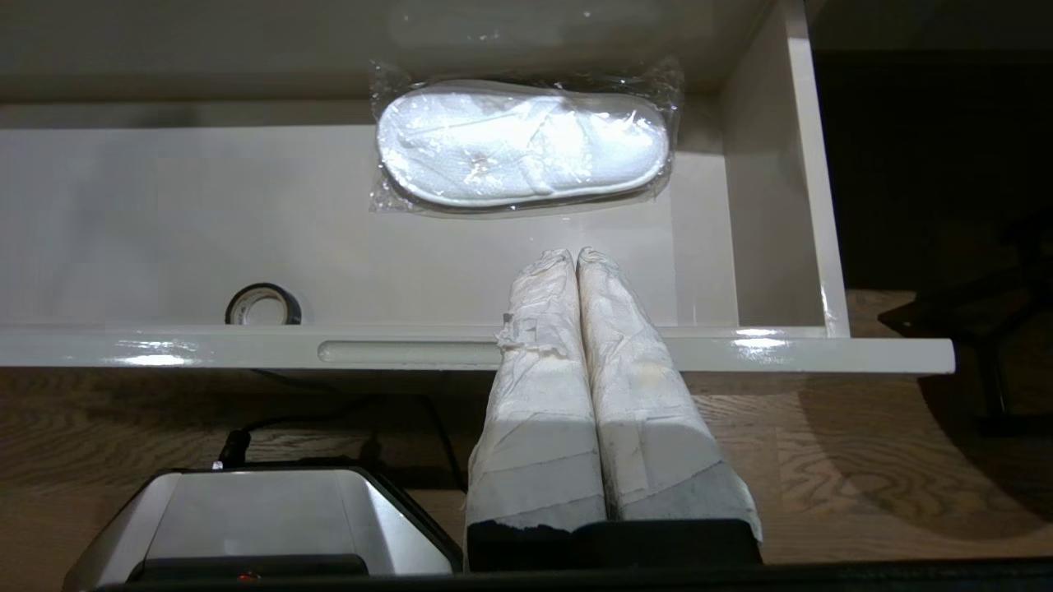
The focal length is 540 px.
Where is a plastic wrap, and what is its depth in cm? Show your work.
Location: (498, 142)
Opposite edges: (377, 140), (676, 134)
Size in pixels = sqrt((676 - 377)**2 + (140 - 134)**2) = 299 px
True size ~ 28.4 cm
Distance = focal length * true size / size in pixels = 540 * 28.4 / 299 = 51.3 cm
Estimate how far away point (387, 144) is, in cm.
50.4
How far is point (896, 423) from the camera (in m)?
0.852
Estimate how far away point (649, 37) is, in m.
0.461
